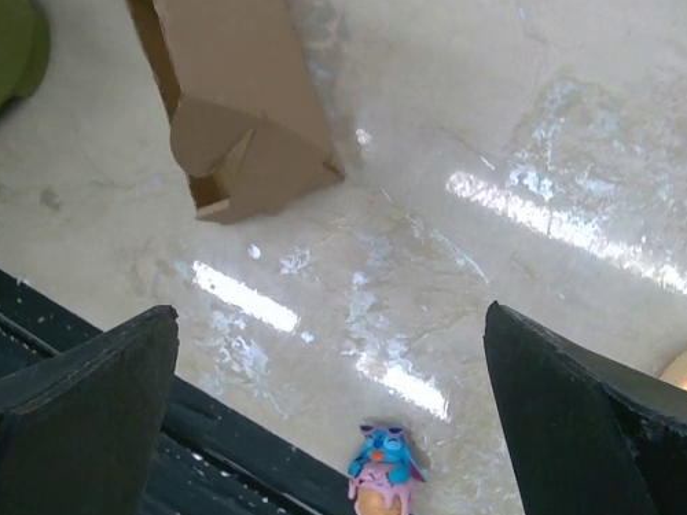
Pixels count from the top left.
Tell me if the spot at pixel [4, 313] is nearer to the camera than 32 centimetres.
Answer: No.
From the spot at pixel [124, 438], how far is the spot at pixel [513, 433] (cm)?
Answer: About 8.5 centimetres.
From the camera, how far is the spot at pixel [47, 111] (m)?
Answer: About 0.429 metres.
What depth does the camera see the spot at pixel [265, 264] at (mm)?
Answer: About 381 millimetres.
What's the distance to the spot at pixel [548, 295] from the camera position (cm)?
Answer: About 33.6 centimetres.
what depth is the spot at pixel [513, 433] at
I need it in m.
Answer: About 0.125 metres.
